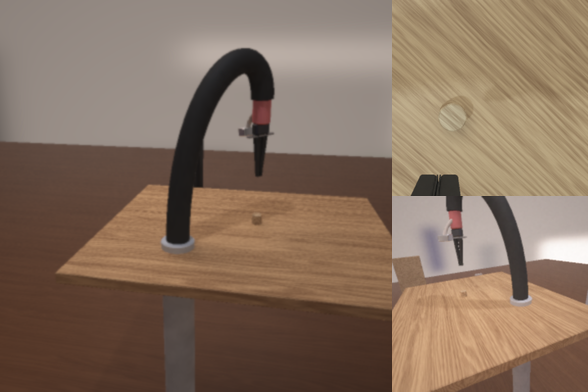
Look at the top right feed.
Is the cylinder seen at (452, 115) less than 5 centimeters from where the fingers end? nope
